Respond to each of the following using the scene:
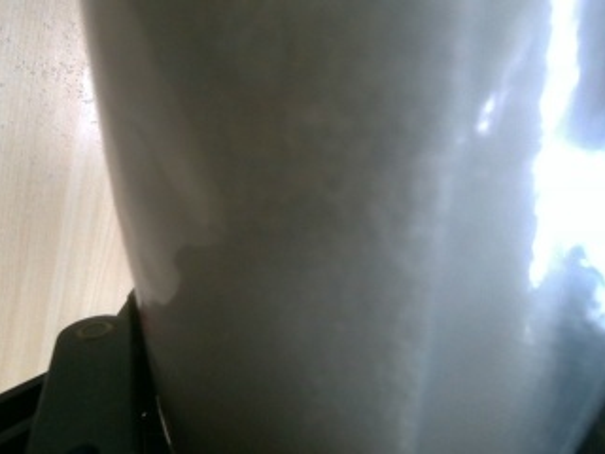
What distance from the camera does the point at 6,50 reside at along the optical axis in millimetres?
158

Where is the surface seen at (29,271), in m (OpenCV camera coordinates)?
(-0.143, 0.023, 0.204)

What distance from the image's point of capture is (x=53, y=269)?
0.223 metres

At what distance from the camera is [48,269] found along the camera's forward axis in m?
0.218

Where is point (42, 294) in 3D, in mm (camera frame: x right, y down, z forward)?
(-145, 38, 219)

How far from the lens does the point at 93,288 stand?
0.268 metres

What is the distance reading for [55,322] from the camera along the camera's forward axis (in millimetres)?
237

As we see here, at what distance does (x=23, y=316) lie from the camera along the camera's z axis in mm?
208

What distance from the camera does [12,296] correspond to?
196 mm

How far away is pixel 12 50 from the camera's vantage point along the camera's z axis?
160 millimetres

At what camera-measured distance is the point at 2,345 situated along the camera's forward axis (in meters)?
0.198
